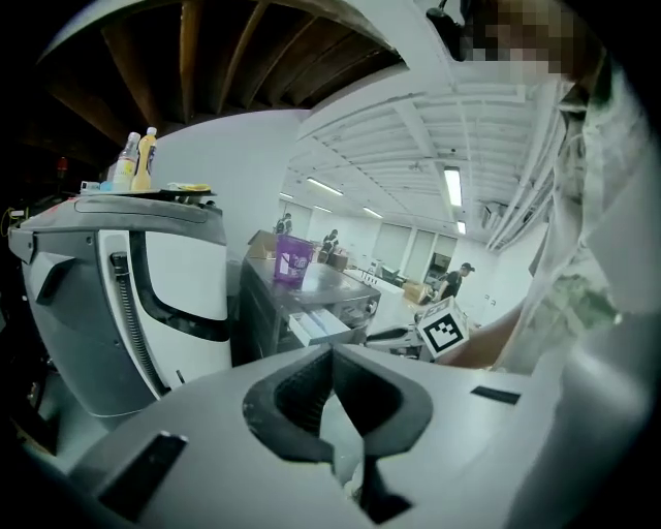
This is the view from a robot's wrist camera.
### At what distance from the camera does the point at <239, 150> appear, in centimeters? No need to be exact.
122 cm, roughly.

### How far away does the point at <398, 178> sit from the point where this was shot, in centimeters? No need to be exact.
Its depth is about 278 cm.

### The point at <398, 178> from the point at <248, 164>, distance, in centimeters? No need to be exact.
They're about 277 cm apart.

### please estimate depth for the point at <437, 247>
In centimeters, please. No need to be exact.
It's 432 cm away.

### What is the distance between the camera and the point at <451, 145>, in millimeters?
The point at <451, 145> sits about 1370 mm away.

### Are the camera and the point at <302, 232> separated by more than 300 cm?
Yes

